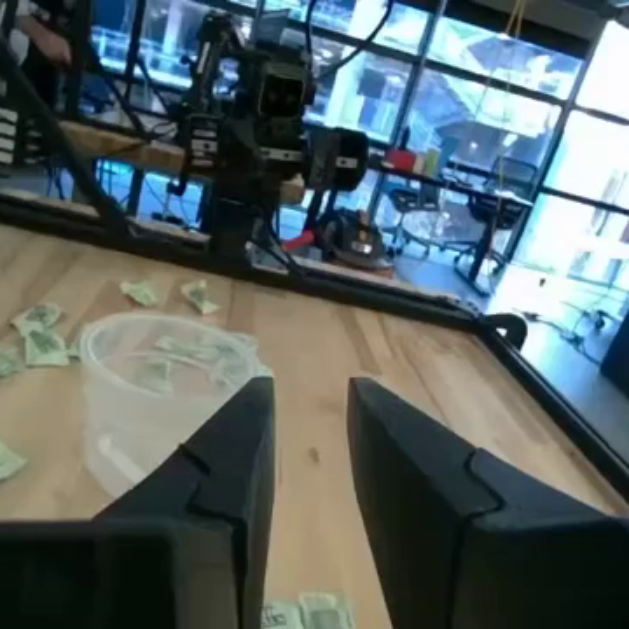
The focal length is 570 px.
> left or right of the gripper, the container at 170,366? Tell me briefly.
Aligning the TCP with the container at 170,366 requires a shift to the left.
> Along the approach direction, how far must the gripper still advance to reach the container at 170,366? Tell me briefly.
Looking down the gripper's axis, the fingertips are behind the container at 170,366 by 246 millimeters.
